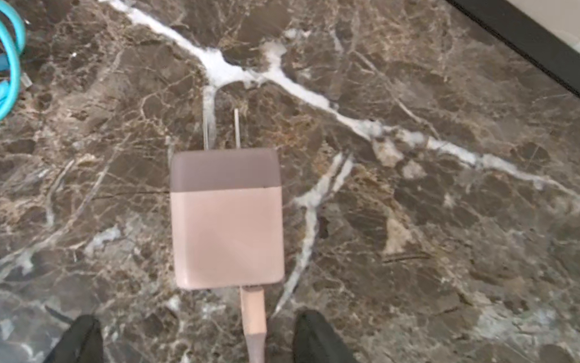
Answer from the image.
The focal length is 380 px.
<question>Camera-to-point at <321, 178> range?</question>
<answer>7.0 inches</answer>
<question>What's the distance to the point at <97, 234> from the camera position?</question>
<answer>5.8 inches</answer>
<question>Say which is nearer to the lens: the point at <301, 17> or the point at <55, 242>.</question>
<answer>the point at <55, 242></answer>
<question>Is the point at <107, 109> nearer to the point the photo was taken from than the point at <389, 292>? Return a boolean.</question>
<answer>true</answer>
